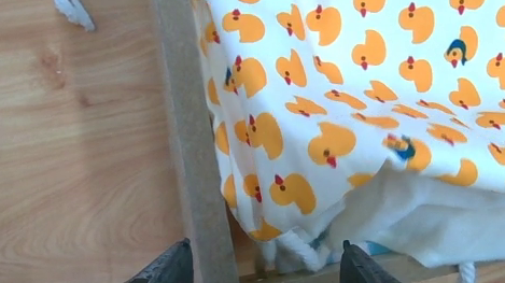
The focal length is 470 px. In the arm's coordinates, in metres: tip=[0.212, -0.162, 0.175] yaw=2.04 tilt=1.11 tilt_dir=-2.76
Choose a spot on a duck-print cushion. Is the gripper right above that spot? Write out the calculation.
Duck-print cushion: pixel (495, 65)
Where the gripper would land: (242, 266)
Error right in the image ≈ 0.103 m
Error up in the image ≈ 0.087 m
Image right, in the arm's axes = (cos(yaw), sin(yaw)) = (cos(2.04), sin(2.04)) = (-0.452, 0.892)
Image up, in the arm's axes = (-sin(yaw), cos(yaw)) = (-0.892, -0.452)
Move = error right × image right + error up × image up = 0.103 × (-0.452, 0.892) + 0.087 × (-0.892, -0.452) = (-0.124, 0.053) m
Goal = tip + move = (0.212, -0.162) + (-0.124, 0.053) = (0.088, -0.109) m
Length of the move = √((-0.124)² + 0.053²) = 0.135 m
Lined up (within 0.02 m)? 0.135 ≥ 0.02, so no
